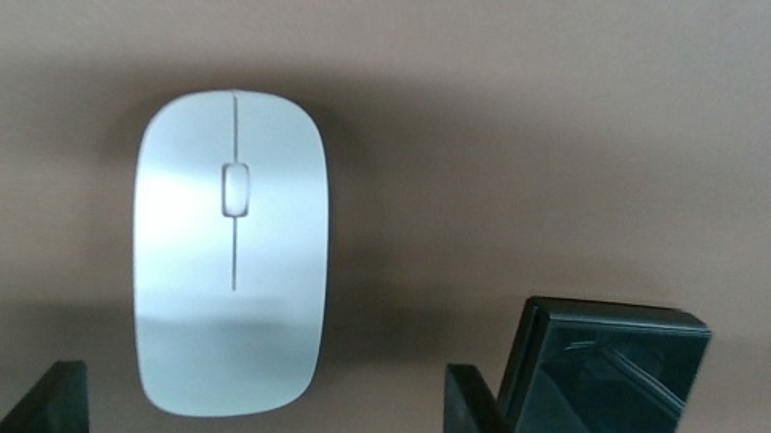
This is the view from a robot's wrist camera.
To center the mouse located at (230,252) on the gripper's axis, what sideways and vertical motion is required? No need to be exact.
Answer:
It's 1 cm to the left and 3 cm up in the gripper's frame.
